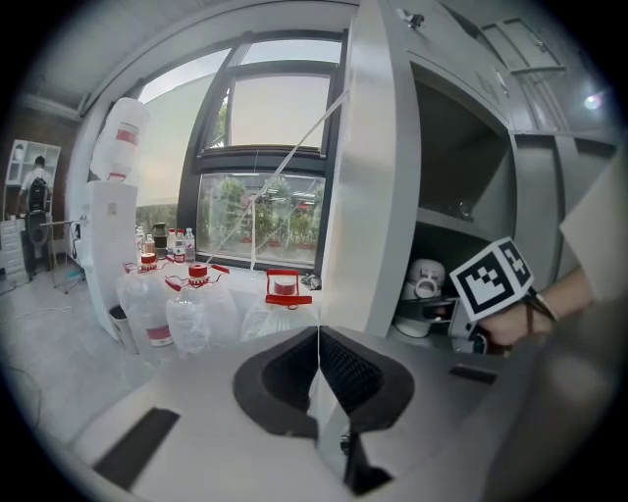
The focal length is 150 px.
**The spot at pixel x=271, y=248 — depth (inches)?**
Around 35.9 in

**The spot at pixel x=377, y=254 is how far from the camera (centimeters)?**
Around 14.8 cm

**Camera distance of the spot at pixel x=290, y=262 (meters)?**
Around 0.914 m

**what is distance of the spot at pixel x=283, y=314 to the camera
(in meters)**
Around 0.350 m

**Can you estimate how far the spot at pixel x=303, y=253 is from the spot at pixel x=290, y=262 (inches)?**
Around 3.8 in

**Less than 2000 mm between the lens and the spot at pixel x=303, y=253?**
Yes

